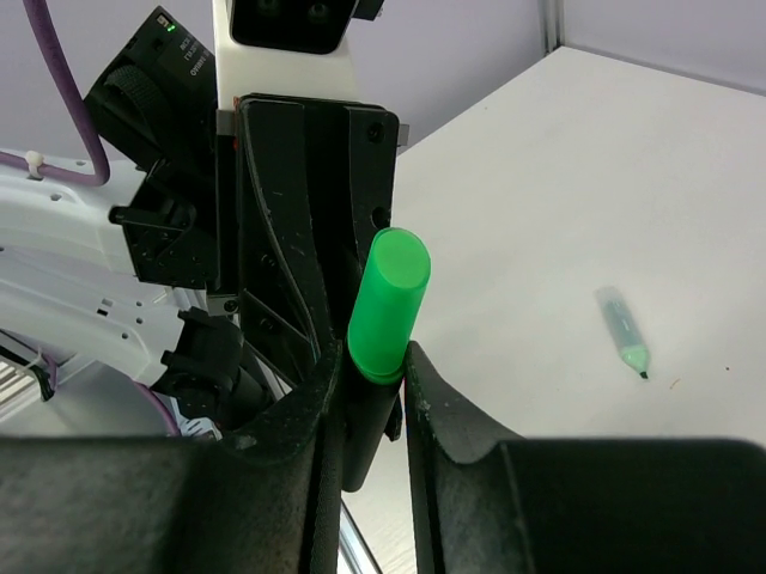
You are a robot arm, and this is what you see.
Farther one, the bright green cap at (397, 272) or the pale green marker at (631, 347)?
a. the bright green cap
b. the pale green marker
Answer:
b
